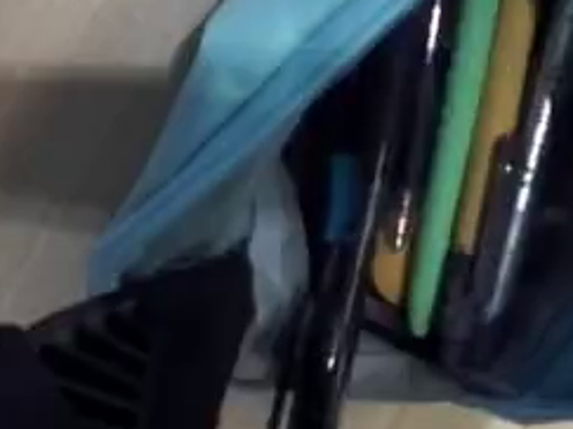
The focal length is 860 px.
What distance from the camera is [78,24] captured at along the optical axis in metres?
0.24

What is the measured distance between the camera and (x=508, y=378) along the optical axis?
0.22 metres

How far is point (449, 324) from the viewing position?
22.8 centimetres

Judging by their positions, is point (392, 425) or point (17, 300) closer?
point (17, 300)

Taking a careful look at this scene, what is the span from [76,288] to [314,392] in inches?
2.83

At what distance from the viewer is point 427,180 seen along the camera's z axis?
22.3 centimetres

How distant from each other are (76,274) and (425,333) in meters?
0.10

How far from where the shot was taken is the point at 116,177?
24.6cm

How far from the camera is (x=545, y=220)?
21.4 centimetres

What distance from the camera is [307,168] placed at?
234 millimetres

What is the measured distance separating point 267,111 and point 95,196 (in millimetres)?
66

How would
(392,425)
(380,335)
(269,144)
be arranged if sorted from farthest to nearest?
1. (392,425)
2. (380,335)
3. (269,144)

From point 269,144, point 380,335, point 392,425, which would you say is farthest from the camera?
point 392,425

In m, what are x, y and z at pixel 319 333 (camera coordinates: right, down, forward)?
(0.009, 0.031, 0.229)

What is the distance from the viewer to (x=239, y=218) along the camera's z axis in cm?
22.3

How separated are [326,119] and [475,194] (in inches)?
1.76

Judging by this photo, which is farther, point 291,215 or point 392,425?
point 392,425

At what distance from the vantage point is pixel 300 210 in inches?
9.19

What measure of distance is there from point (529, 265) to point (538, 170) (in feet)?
0.08

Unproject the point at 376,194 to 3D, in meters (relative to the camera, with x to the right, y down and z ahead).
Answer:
(0.023, -0.005, 0.224)

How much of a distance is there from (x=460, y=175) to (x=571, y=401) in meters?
0.06

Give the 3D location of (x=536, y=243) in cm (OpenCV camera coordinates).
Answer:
(6.5, 0.8, 21.7)
